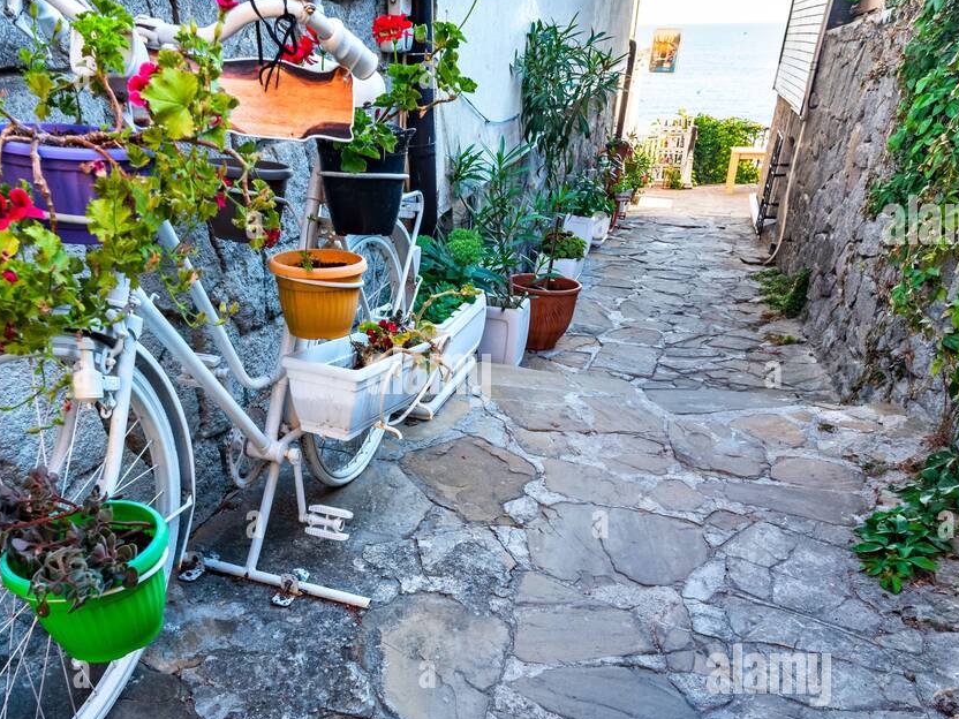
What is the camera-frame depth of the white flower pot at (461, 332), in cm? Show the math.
Opposite edges: (479, 292), (453, 370)
Real size parallel to the image plane ≈ 35.3 cm
Size in pixels = sqrt((479 - 453)^2 + (370 - 292)^2) = 82 px
Focal length ≈ 720 px
Depth = focal length * real size / size in pixels = 720 * 35.3 / 82 = 310.0 cm
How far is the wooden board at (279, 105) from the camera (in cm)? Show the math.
Opposite edges: (220, 83), (353, 94)
Real size parallel to the image plane ≈ 34.6 cm
Size in pixels = sqrt((353 - 220)^2 + (94 - 83)^2) = 133 px
Depth = focal length * real size / size in pixels = 720 * 34.6 / 133 = 187.3 cm
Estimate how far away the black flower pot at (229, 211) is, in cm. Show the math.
Opposite edges: (210, 234), (289, 167)
Real size parallel to the image plane ≈ 27.5 cm
Size in pixels = sqrt((289 - 210)^2 + (234 - 167)^2) = 104 px
Depth = focal length * real size / size in pixels = 720 * 27.5 / 104 = 190.4 cm
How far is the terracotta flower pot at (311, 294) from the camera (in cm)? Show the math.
Opposite edges: (268, 268), (366, 268)
Real size parallel to the image plane ≈ 27.4 cm
Size in pixels = 366 - 268 = 98 px
Depth = focal length * real size / size in pixels = 720 * 27.4 / 98 = 201.3 cm
